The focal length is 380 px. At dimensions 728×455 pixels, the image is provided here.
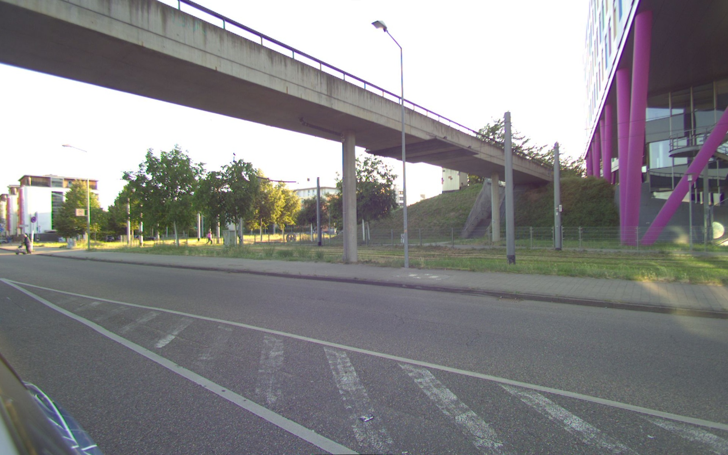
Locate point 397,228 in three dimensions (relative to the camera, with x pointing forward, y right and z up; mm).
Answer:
(43172, 4415, -192)

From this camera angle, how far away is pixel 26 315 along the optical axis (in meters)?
6.92

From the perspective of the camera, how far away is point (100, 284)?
1116 cm

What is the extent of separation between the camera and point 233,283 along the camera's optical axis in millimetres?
11879

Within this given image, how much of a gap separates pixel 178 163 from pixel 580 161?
66218 millimetres

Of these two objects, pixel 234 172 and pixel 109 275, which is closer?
pixel 109 275

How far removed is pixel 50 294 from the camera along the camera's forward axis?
30.8 ft

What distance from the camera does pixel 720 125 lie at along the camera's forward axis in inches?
889

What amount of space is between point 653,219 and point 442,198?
813 inches

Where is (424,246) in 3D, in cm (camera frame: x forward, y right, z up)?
(2759, 481, -146)

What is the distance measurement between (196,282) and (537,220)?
3084cm

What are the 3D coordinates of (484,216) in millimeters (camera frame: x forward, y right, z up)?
(42246, 14094, 1048)

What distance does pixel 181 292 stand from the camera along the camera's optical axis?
968 cm

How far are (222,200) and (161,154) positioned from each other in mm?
8226

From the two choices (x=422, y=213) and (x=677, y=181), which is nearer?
(x=677, y=181)

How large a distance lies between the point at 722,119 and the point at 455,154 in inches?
823

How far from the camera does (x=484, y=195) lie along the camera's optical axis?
42.5 meters

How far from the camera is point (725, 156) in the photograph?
24.2m

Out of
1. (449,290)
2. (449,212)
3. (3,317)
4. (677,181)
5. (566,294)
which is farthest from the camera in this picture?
(449,212)

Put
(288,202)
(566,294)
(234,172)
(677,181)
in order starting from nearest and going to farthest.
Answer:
(566,294) < (234,172) < (677,181) < (288,202)

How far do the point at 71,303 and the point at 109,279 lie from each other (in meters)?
5.27

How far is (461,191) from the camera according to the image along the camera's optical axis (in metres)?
45.7

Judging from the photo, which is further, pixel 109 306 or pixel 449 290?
pixel 449 290
